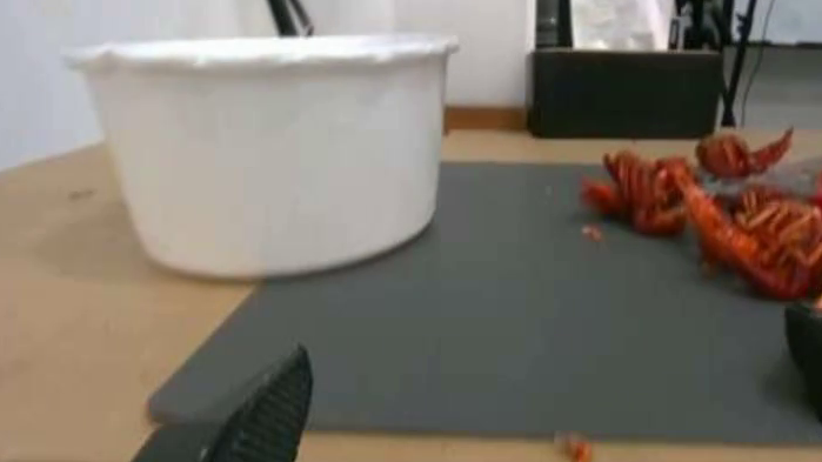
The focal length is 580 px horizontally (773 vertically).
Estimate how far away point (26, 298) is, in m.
0.30
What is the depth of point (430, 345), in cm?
25.9
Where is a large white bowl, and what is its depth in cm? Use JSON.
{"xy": [274, 147], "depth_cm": 28.6}
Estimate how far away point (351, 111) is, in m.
0.29
